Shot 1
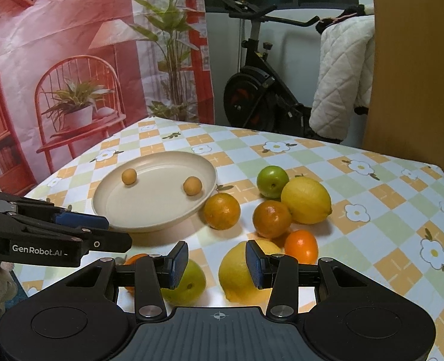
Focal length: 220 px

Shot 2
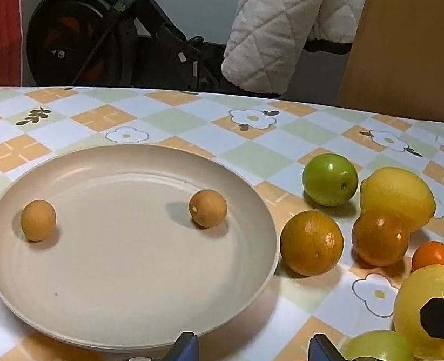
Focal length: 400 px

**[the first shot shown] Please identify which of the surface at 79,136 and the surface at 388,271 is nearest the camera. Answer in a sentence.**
That's the surface at 388,271.

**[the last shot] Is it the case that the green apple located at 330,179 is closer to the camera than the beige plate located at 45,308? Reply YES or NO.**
NO

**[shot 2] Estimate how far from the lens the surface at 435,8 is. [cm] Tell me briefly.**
Estimated at 61.3 centimetres.

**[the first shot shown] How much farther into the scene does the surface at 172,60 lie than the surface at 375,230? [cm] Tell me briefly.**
Around 79.6 centimetres, I think.

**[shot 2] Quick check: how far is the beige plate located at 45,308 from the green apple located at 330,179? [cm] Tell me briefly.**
approx 24.1 centimetres

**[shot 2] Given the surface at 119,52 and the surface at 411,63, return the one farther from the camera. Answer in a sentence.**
It would be the surface at 119,52.

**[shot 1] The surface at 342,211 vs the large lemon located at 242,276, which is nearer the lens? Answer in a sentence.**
The large lemon located at 242,276 is the nearer one.

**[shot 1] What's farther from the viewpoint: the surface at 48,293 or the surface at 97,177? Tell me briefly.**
the surface at 97,177

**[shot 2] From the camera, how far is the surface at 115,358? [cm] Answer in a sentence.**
The surface at 115,358 sits about 20.4 centimetres away.

